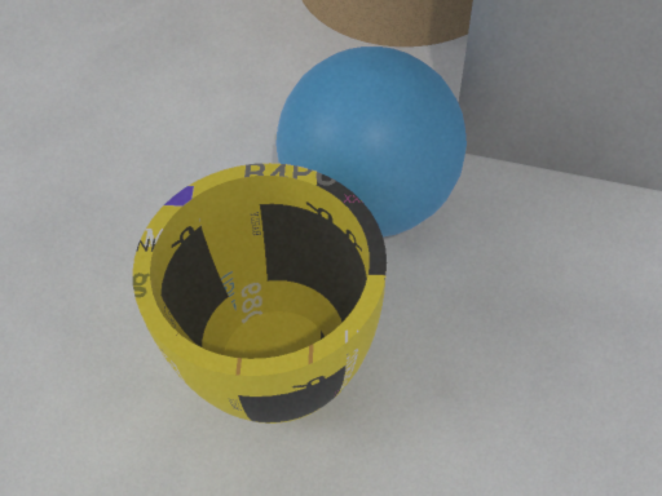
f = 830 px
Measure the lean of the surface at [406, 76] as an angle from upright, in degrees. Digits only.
68
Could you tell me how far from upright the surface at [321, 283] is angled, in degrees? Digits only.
18
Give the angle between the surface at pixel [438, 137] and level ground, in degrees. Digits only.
51
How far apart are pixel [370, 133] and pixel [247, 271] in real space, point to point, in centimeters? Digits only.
6.3
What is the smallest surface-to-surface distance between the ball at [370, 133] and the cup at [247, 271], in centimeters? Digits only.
0.9
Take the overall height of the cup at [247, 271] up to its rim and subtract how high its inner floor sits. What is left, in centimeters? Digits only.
6.0
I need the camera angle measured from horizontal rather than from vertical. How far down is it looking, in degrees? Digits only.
56
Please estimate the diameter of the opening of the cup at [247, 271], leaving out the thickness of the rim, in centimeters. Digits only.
6.1
